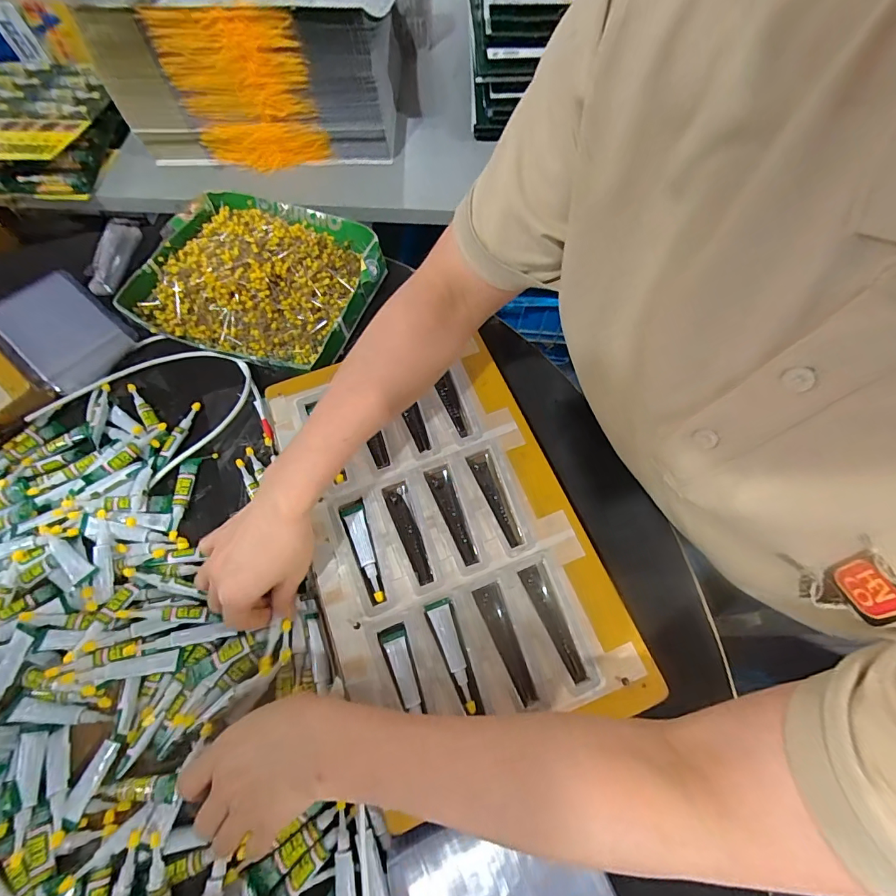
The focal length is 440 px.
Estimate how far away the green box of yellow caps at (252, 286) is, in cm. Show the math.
Edges: (156, 248), (367, 308)
Real size ≈ 25.9 cm
Apparent size = √((367 - 156)² + (308 - 248)²) = 219 px
Depth = focal length × real size / apparent size = 440 × 25.9 / 219 = 52.0 cm
